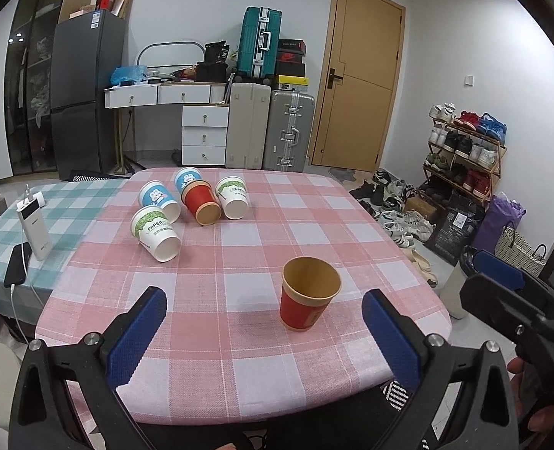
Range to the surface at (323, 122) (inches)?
about 93.8 inches

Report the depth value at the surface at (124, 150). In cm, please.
about 189.7 centimetres

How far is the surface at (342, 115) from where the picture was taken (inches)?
about 93.8 inches

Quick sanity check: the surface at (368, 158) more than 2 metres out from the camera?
yes

